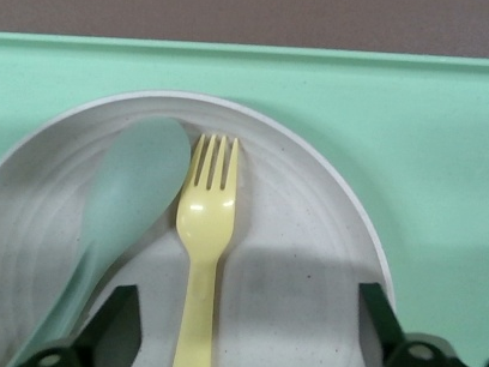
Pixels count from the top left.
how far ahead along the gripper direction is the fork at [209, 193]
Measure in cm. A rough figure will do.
Something like 4 centimeters.

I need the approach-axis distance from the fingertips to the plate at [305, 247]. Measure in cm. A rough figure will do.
Approx. 5 centimeters.

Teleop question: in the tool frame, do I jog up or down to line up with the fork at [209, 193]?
Move the gripper up.

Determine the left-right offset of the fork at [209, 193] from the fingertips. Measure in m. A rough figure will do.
Looks like 0.02 meters left.

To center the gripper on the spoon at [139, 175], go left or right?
I'd say left.

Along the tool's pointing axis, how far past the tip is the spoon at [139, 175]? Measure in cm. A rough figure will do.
That'd be 3 centimeters.

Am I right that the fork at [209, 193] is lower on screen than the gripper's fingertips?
No.

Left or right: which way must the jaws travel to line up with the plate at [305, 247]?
Going by the photo, right.

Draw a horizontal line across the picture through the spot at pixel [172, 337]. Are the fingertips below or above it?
The fingertips appear above the spot at pixel [172, 337] in the picture.

